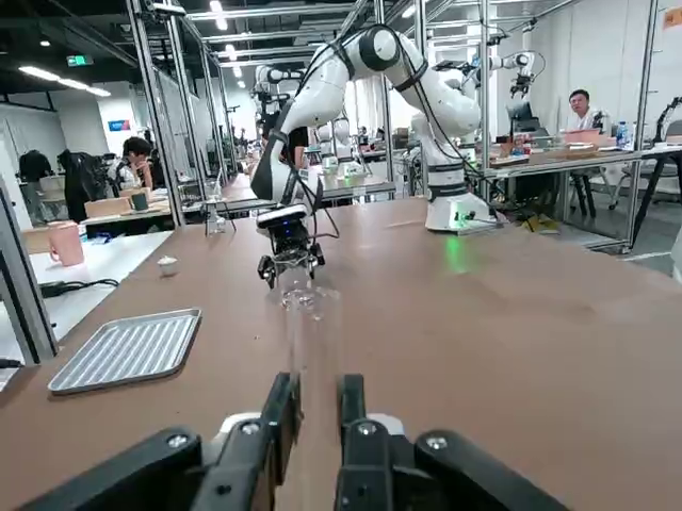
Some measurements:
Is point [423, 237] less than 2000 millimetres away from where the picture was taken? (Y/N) Y.
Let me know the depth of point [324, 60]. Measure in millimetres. Point [324, 60] sits about 948 millimetres away.
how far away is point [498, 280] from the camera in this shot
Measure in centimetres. The camera is 87.2 centimetres from point [498, 280].
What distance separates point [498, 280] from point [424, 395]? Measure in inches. It comes to 17.0 inches.
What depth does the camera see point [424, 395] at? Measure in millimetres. Somewhere near 528 millimetres.
